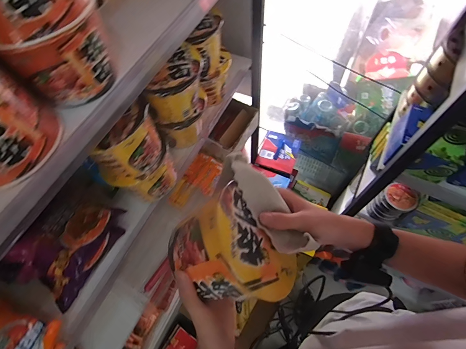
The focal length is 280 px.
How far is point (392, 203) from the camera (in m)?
0.81
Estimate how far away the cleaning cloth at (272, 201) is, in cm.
35.1
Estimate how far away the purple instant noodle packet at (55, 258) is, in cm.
55.5
